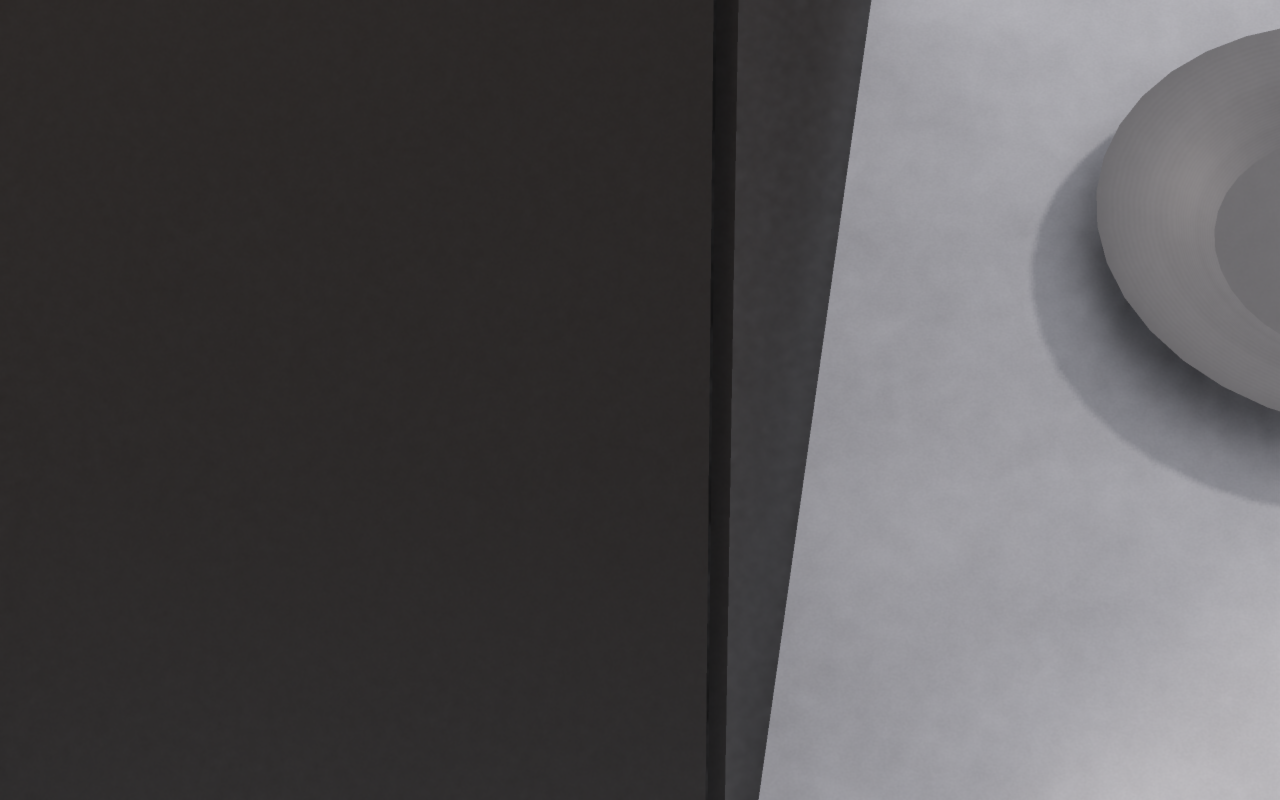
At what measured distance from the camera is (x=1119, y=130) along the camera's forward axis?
1.052 meters

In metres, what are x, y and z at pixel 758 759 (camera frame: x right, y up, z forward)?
(0.027, -0.083, 0.916)

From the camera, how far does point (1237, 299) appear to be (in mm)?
1027

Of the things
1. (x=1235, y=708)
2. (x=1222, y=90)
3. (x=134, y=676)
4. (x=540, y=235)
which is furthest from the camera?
(x=1222, y=90)

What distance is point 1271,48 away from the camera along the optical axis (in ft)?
3.516

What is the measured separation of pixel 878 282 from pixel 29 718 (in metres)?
0.309

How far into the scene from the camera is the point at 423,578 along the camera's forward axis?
75.5 cm

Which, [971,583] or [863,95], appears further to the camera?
[863,95]

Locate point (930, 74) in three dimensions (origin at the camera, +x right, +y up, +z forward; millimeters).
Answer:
(79, 89, 1086)

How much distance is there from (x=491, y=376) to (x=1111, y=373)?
1.127 ft

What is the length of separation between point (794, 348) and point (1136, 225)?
6.72 inches

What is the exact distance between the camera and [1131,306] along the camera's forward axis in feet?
3.385

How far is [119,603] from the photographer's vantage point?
0.775m

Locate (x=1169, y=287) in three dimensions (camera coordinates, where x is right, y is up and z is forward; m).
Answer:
(0.135, 0.029, 1.020)

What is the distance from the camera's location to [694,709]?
30.56 inches

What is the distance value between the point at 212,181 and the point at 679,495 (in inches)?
4.25

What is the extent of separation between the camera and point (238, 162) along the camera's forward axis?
67.2 cm

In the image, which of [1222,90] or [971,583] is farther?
[1222,90]

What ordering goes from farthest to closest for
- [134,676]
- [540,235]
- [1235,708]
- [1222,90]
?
[1222,90], [1235,708], [134,676], [540,235]

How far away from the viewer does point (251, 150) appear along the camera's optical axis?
0.669 m

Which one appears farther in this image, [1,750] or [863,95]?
[863,95]

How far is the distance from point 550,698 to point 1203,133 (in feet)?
1.139

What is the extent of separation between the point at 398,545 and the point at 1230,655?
28.5 centimetres
